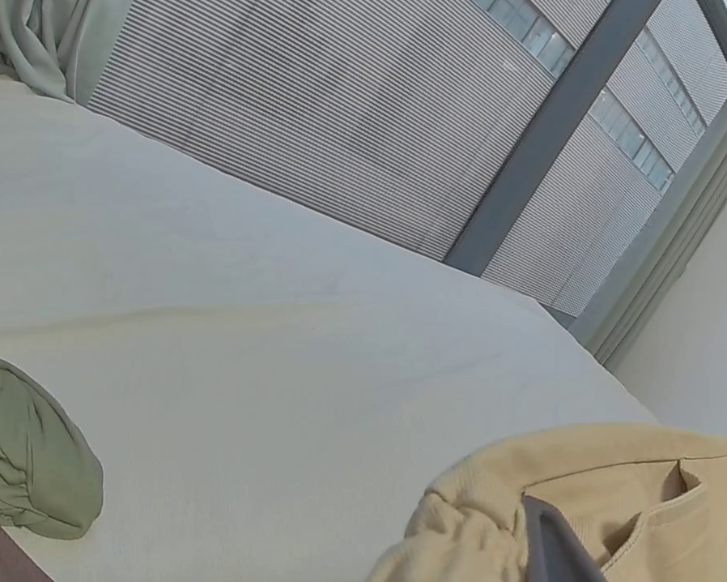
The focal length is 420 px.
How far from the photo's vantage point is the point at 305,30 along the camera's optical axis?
3.464 feet

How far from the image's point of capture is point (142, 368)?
40.8 centimetres

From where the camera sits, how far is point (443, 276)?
1.25m

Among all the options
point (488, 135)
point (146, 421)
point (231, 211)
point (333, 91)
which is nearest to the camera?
point (146, 421)

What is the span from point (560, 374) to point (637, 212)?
1.15 metres

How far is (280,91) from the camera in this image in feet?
3.71

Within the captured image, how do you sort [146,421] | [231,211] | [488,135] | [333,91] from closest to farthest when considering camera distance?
[146,421] < [231,211] < [333,91] < [488,135]

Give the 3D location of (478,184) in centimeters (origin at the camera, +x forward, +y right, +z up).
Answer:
(147.3, 40.6, 39.3)

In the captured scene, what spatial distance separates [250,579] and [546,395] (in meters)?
0.70

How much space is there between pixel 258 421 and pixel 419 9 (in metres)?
1.18

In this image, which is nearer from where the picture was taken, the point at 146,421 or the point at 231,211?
the point at 146,421

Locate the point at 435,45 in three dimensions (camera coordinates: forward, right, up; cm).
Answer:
(116.4, 18.3, 74.7)

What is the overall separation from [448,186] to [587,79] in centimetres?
63.3

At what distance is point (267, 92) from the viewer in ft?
3.68

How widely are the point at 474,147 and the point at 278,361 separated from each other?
1.15 meters

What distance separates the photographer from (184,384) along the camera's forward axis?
1.377ft

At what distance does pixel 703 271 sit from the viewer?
1594mm

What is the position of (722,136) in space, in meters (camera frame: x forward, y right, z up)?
(1.318, 1.522, 0.706)

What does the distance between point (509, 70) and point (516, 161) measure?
325mm

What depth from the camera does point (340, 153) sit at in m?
1.28

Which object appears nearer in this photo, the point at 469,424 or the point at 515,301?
the point at 469,424

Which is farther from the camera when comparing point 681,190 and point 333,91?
point 681,190

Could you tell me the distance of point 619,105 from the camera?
1319mm
